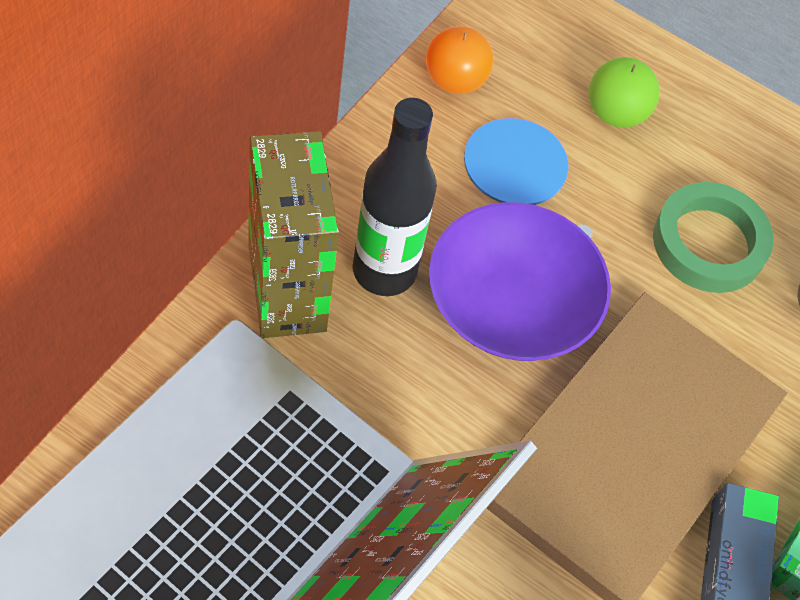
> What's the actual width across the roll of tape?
Best guess: 10.7 centimeters.
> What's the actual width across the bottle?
I'd say 5.8 centimeters.
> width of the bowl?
The bowl: about 16.2 centimeters.
